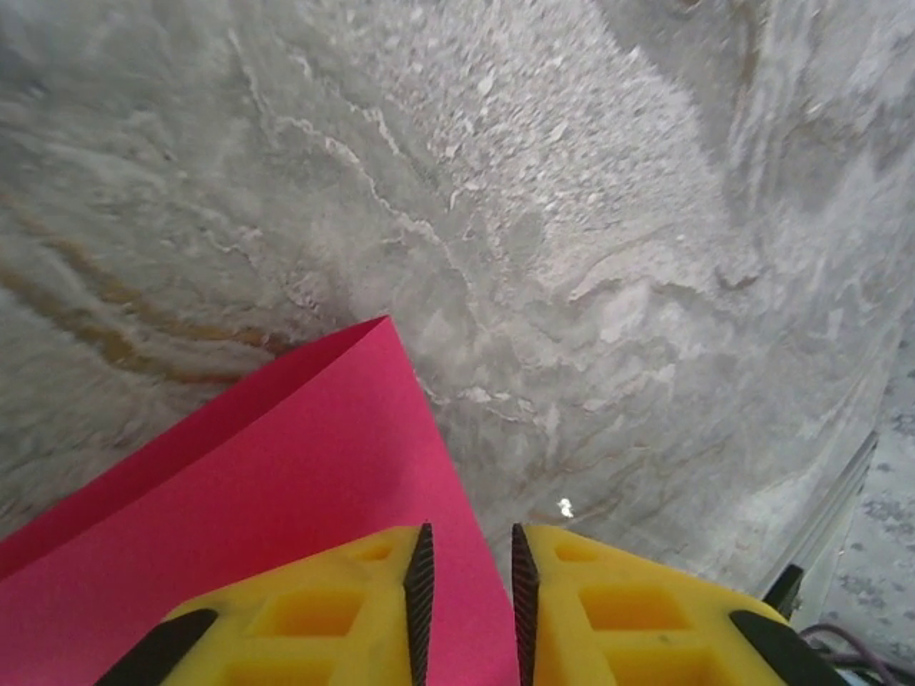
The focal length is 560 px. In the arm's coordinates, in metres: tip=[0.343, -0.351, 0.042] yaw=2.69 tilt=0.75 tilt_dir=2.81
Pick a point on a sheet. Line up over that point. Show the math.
Sheet: pixel (259, 500)
Where the gripper would land: (387, 490)
Offset right in the image ≈ -0.025 m
Offset up in the image ≈ 0.010 m
Image right, in the arm's axes = (cos(yaw), sin(yaw)) = (cos(2.69), sin(2.69)) = (-0.900, 0.436)
Image up, in the arm's axes = (-sin(yaw), cos(yaw)) = (-0.436, -0.900)
Move = offset right × image right + offset up × image up = -0.025 × (-0.900, 0.436) + 0.010 × (-0.436, -0.900) = (0.018, -0.020) m
Target = tip + move = (0.343, -0.351) + (0.018, -0.020) = (0.361, -0.371) m
Length of the move = √(0.018² + (-0.020)²) = 0.027 m
Lined up to begin with (within 0.02 m)? 0.027 ≥ 0.02, so no
